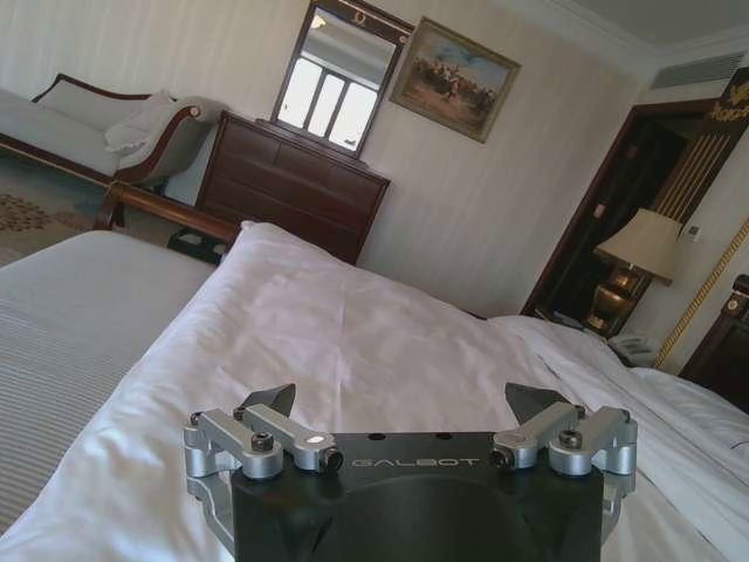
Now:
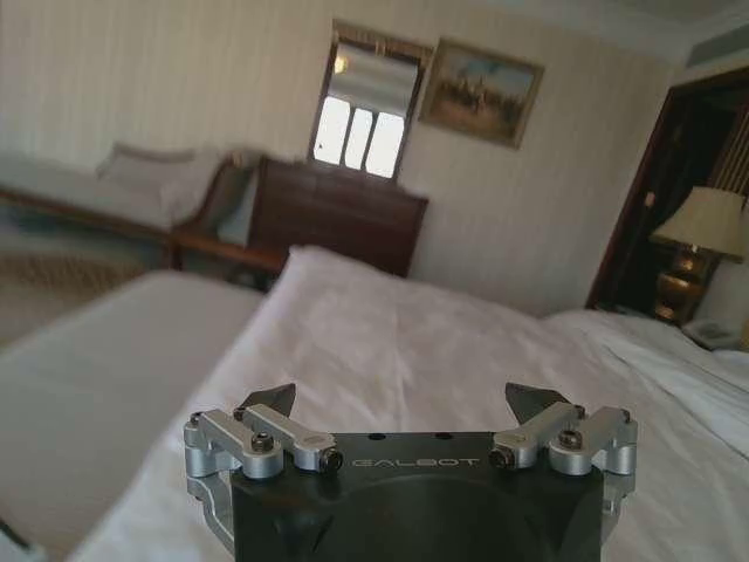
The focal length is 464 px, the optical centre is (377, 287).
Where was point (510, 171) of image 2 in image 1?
[473, 164]
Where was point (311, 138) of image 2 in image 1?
[278, 99]
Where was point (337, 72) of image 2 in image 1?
[312, 34]
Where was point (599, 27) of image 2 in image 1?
[578, 34]
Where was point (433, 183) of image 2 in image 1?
[397, 164]
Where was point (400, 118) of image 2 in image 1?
[372, 92]
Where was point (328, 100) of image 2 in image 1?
[300, 61]
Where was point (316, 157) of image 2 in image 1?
[280, 120]
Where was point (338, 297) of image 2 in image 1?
[286, 283]
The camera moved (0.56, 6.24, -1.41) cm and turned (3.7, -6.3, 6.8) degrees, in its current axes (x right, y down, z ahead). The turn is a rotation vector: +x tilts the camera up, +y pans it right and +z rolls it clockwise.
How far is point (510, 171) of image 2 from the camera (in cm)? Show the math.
Same point in image 1: (473, 164)
Lens distortion: small
With the camera's turn undone = (473, 164) rotated by (-3.7, 6.3, -6.8) degrees = (512, 179)
Parallax in y = 179 - 171 = 8 px, too small to triangulate
Depth by eye ≈ 350.0 cm
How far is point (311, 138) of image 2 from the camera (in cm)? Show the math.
Same point in image 1: (278, 99)
Lens distortion: small
With the camera's turn undone = (278, 99) rotated by (-3.7, 6.3, -6.8) degrees = (313, 146)
Parallax in y = 146 - 138 = 8 px, too small to triangulate
Depth by eye ≈ 338.5 cm
